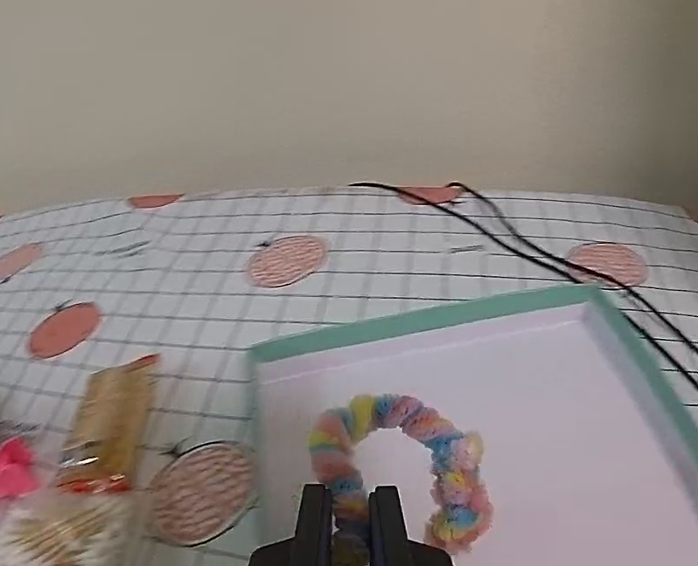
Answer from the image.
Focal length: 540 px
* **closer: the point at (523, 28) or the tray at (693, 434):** the tray at (693, 434)
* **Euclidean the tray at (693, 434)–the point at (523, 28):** 374 mm
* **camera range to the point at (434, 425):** 138 mm
